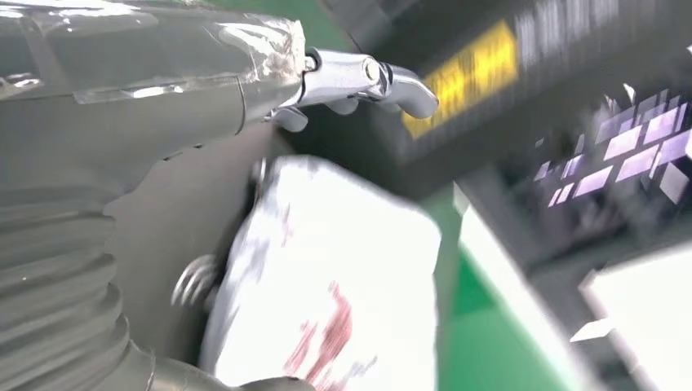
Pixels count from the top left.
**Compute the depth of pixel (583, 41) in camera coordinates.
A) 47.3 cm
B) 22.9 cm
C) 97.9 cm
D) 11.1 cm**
B

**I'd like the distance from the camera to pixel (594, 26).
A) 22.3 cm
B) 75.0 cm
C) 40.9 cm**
A

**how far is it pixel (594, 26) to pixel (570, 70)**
2.8 cm

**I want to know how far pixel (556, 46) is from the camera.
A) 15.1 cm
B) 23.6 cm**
B

